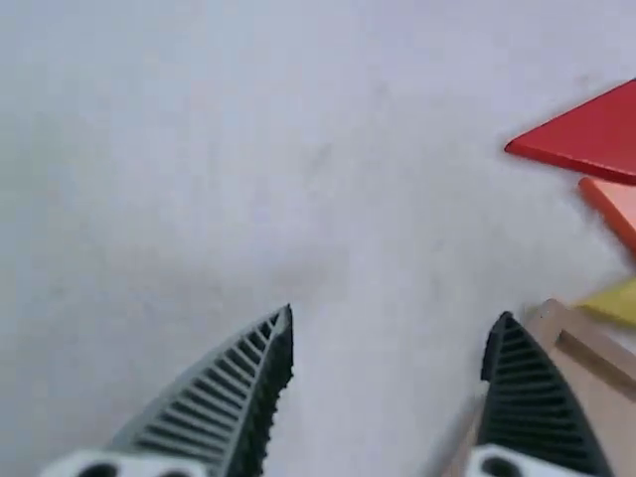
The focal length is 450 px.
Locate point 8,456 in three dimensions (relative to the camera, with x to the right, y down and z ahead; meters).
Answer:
(-0.108, 0.075, 0.155)

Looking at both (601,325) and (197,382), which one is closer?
(197,382)

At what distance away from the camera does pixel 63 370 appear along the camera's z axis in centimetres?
16.6

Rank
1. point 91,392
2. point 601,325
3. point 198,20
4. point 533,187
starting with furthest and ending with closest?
point 198,20
point 533,187
point 601,325
point 91,392

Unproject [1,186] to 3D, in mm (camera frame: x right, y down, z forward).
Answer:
(-135, -23, 191)

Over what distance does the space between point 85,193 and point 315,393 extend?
0.127 metres

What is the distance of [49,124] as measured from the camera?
204mm

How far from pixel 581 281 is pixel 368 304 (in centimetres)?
9.6

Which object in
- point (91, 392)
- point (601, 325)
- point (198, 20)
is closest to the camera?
point (91, 392)

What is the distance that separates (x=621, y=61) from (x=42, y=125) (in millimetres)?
302

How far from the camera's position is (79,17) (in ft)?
0.751

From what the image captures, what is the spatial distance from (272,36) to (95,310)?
15.9 centimetres

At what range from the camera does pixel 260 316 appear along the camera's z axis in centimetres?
17.9

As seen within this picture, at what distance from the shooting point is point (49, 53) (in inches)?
8.63

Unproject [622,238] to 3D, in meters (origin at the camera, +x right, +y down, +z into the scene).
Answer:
(0.140, -0.001, 0.206)

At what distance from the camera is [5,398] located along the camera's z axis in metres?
0.161

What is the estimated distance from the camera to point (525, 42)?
24.9 centimetres

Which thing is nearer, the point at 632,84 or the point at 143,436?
the point at 143,436

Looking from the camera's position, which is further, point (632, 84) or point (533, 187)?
point (632, 84)

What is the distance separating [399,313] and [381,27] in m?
0.157

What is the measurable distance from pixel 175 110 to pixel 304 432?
0.153m

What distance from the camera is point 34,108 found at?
207 millimetres

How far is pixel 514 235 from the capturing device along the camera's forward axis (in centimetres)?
20.2
